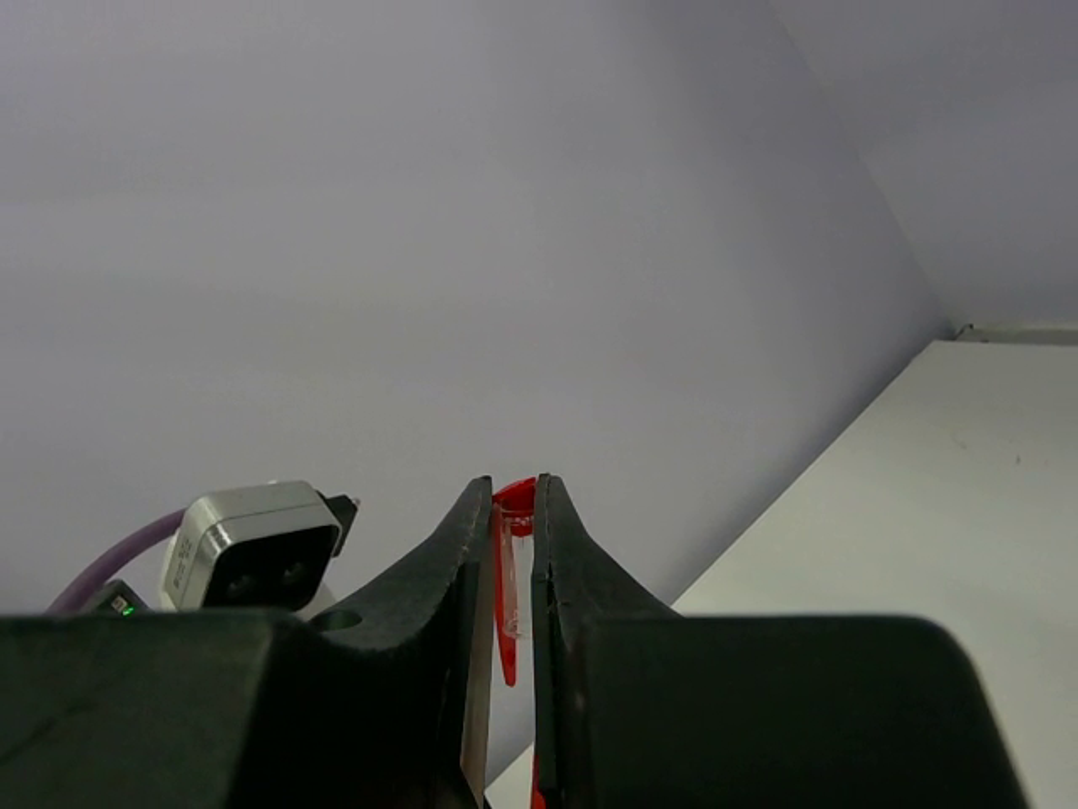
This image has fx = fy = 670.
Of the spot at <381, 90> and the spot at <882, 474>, the spot at <381, 90> is higher.
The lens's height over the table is 39.9 centimeters.
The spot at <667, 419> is 14.1 centimeters above the table.
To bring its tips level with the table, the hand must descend 34.7 centimeters.
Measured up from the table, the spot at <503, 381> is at 27.6 centimeters.
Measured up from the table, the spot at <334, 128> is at 52.2 centimeters.
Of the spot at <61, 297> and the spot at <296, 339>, the spot at <61, 297> is higher.
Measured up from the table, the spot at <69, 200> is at 59.0 centimeters.
